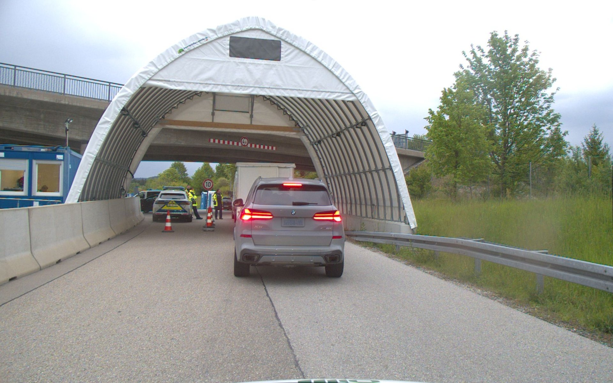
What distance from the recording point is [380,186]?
772 inches

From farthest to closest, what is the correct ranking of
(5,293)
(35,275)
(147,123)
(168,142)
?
(168,142) > (147,123) > (35,275) > (5,293)

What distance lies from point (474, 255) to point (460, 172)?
1680 cm

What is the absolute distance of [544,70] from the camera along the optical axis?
1242 inches

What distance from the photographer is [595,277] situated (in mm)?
6455

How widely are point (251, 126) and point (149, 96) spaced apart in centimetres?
772

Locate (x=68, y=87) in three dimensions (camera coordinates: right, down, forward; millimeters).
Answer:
(-13939, -5514, 29585)

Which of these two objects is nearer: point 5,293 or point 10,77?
point 5,293

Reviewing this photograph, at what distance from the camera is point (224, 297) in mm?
7440

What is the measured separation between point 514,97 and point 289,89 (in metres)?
21.1

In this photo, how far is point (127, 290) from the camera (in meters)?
7.78

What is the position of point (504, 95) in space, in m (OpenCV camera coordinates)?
(11.48, -5.27, 30.72)

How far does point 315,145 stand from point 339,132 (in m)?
4.88

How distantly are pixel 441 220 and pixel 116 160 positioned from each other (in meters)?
12.6

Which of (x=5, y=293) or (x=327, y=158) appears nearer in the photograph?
(x=5, y=293)

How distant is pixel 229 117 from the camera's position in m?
25.8

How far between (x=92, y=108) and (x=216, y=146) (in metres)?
9.79

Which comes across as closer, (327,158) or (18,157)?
(18,157)

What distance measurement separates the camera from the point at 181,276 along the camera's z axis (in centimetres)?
912

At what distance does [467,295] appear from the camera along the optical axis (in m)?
7.94

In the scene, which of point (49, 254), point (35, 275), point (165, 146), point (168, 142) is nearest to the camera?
point (35, 275)

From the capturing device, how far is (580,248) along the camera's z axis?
9.65m

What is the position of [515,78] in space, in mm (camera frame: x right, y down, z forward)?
(11958, -6150, 30266)
